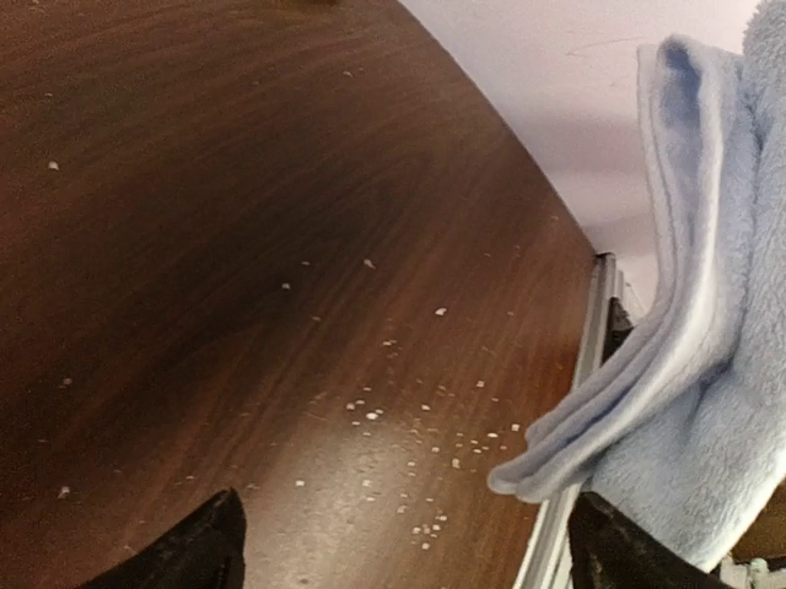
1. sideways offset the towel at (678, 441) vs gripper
7.0 cm to the right
